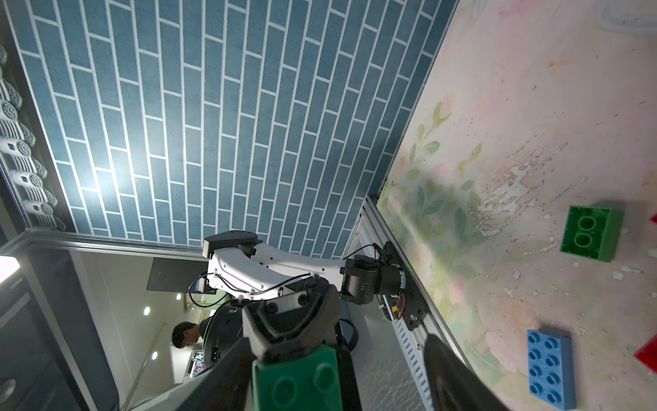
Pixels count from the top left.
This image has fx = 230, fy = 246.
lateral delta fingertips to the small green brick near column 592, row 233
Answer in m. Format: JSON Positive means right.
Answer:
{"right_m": 0.254}
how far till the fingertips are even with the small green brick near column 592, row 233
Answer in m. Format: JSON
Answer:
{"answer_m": 0.134}
